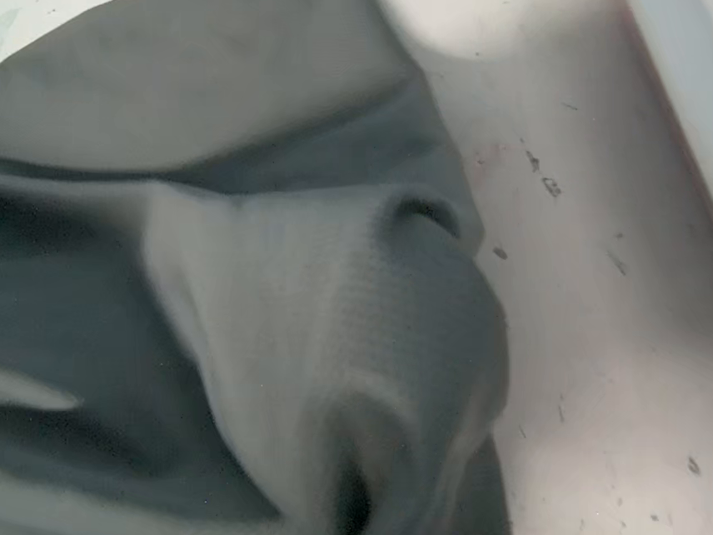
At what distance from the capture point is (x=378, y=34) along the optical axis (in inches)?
9.63

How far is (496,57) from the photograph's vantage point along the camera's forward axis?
24.0 centimetres

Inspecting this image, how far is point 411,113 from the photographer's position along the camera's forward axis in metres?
0.23

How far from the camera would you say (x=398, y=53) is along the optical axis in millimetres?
243

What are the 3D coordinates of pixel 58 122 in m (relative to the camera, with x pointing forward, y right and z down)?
(0.266, -0.144, -0.066)

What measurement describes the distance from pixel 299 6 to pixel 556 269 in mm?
159

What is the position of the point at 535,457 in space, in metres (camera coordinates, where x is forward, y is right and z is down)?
(0.206, 0.063, 0.062)

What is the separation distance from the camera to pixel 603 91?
22.6cm

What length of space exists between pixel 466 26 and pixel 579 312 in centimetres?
12.6

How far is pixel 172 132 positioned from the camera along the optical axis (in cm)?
25.3

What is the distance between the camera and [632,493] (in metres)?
0.20

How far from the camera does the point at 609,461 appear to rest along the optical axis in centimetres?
20.1

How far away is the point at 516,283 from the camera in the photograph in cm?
21.9

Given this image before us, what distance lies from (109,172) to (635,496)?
0.24 metres

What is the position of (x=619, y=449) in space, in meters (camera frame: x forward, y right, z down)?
(0.201, 0.090, 0.057)

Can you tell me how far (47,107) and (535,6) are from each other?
23.6cm
